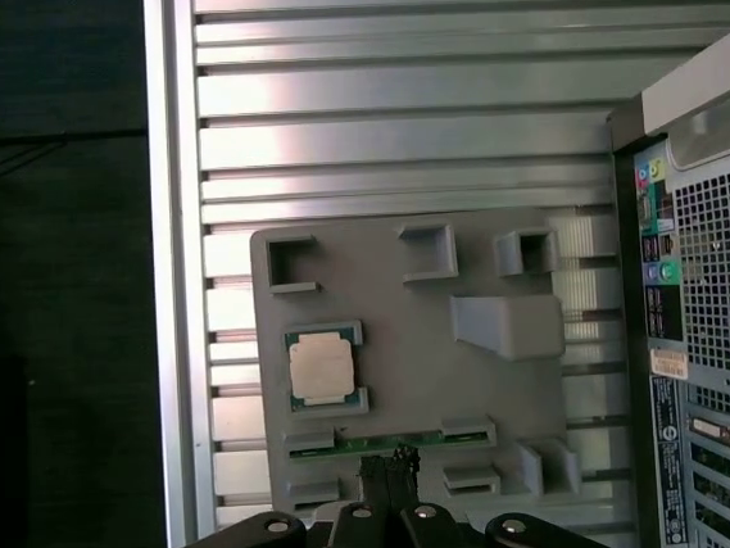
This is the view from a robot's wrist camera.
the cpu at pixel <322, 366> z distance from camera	351mm.
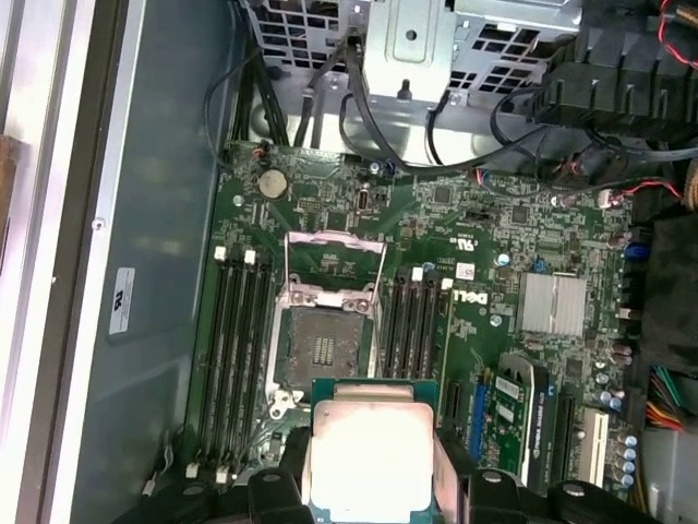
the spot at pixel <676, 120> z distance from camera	247mm.
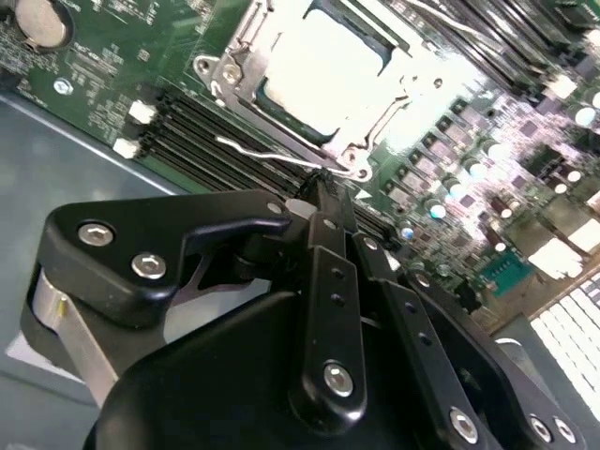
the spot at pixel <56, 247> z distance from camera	70mm.
